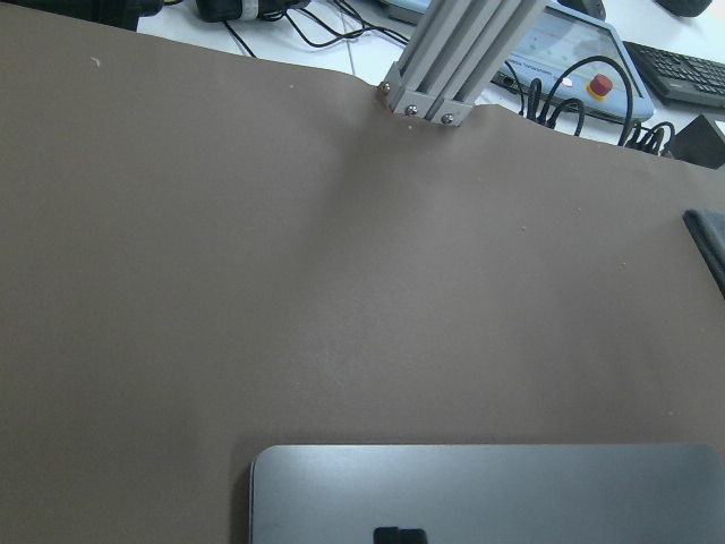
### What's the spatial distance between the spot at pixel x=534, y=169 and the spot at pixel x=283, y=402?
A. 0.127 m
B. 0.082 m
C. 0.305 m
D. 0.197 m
C

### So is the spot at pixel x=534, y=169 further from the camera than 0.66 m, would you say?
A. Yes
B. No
B

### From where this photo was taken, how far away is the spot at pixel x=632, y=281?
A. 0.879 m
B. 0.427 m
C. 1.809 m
B

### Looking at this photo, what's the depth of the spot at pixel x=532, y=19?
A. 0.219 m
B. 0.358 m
B

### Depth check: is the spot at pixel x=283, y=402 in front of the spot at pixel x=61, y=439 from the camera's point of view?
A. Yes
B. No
B

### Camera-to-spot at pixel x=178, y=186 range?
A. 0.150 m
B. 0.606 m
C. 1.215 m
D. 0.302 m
D

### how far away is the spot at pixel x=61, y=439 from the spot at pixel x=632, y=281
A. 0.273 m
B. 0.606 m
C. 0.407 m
C

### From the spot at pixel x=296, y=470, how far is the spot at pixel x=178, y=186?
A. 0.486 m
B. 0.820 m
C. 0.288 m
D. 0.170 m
D

